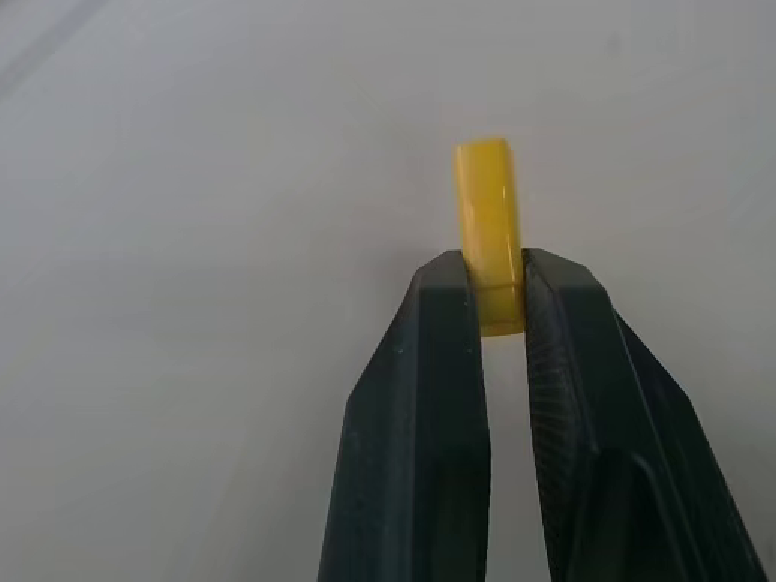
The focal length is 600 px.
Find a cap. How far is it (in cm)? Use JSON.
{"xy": [487, 218], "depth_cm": 9.4}
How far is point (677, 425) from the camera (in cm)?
6.4
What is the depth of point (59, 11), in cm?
17.7
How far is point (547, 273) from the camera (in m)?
0.084
